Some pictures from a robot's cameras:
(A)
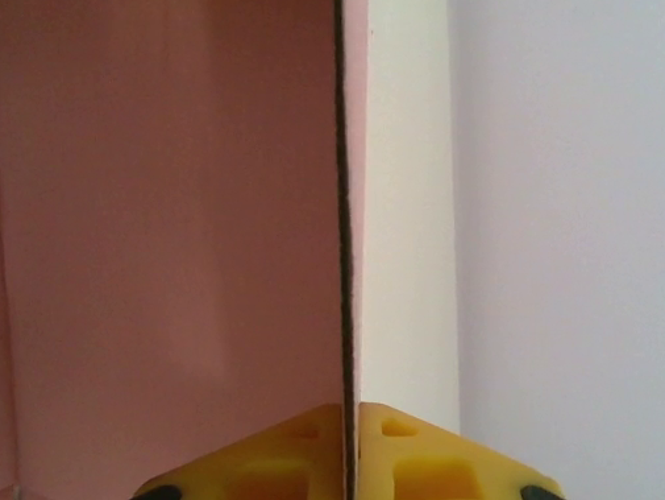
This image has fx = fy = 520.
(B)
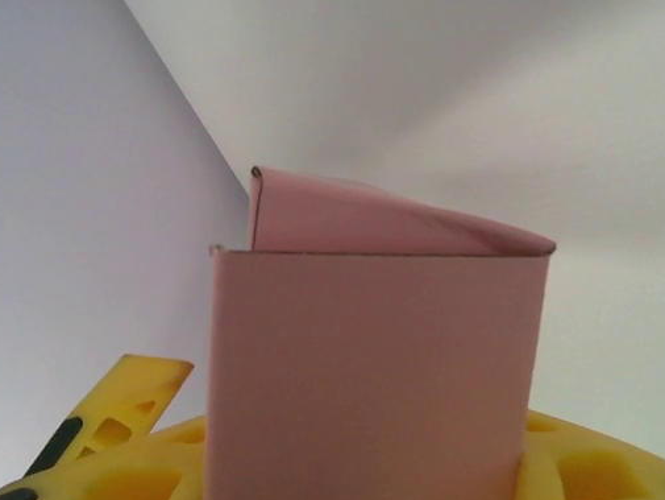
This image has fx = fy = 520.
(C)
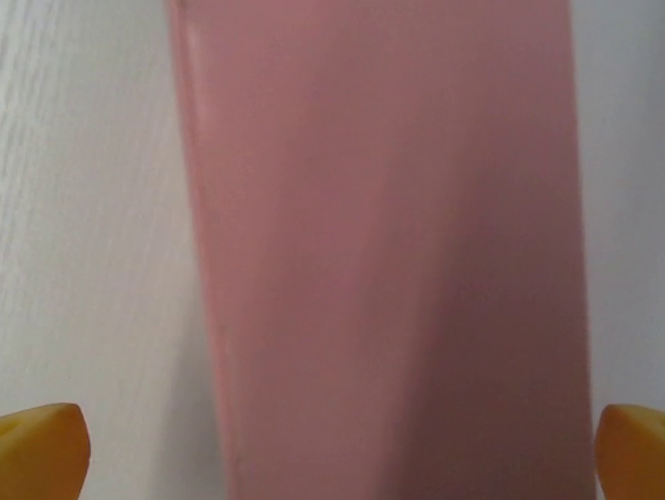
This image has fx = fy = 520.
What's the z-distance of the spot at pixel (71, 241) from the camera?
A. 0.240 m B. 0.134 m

B

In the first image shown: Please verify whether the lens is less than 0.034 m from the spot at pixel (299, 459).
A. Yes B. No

B

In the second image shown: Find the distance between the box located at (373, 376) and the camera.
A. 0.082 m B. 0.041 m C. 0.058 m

C

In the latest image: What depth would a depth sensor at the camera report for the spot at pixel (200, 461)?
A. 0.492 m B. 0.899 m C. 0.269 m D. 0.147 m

D

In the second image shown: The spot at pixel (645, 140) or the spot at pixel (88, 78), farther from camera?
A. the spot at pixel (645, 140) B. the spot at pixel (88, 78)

B

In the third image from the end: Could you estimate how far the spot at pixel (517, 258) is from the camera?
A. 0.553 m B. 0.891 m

A

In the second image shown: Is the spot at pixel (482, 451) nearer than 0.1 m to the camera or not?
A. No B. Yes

B

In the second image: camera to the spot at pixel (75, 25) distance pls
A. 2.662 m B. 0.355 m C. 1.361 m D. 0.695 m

D

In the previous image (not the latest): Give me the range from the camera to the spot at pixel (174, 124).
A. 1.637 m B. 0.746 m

B

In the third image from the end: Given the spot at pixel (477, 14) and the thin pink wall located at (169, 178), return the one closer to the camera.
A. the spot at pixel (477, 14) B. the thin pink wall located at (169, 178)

B

